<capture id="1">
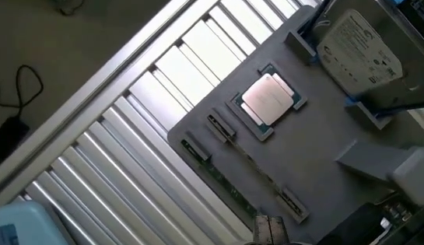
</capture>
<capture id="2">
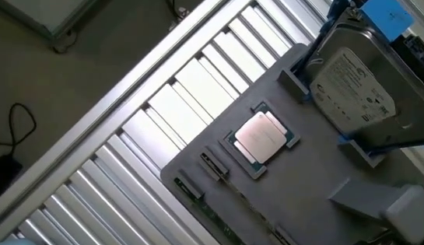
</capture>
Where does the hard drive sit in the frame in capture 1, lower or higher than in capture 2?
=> higher
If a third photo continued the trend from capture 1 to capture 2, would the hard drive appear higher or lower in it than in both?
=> lower
